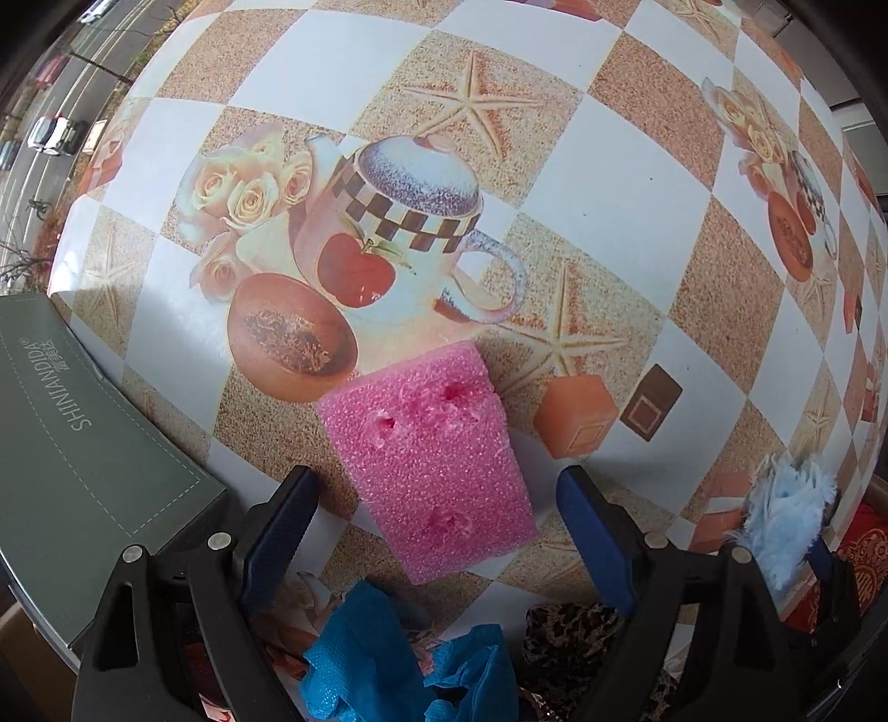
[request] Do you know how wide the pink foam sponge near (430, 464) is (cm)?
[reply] 4.8
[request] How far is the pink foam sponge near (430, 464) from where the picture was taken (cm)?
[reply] 9.4
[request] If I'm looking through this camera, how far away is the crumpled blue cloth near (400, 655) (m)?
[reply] 0.098
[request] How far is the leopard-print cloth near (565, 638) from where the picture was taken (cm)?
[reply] 11.0
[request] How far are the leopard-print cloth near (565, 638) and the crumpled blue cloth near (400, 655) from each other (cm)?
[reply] 7.2
